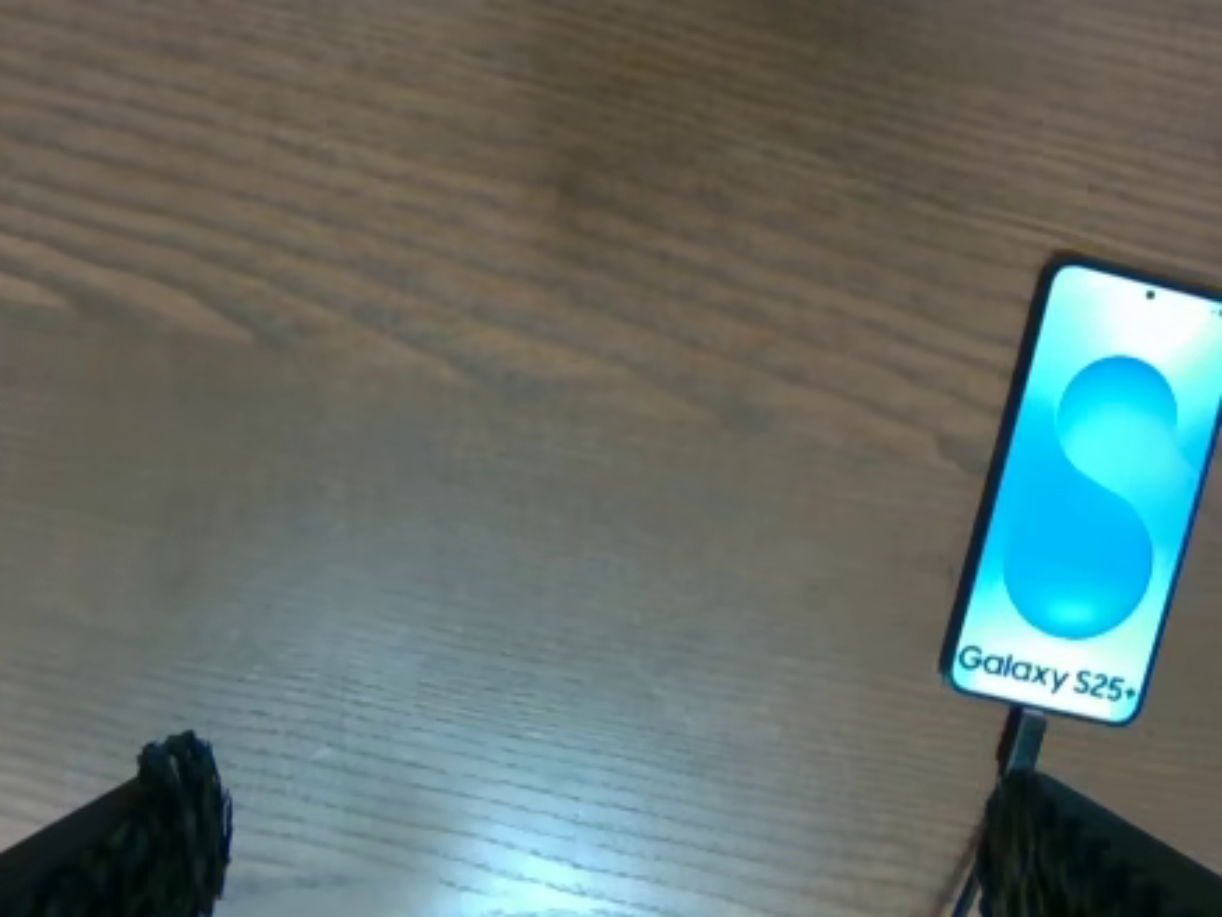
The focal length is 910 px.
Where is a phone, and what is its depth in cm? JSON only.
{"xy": [1133, 336], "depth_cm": 31.6}
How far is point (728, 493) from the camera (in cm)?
32.0
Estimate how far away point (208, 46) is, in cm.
29.6
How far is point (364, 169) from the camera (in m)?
0.30
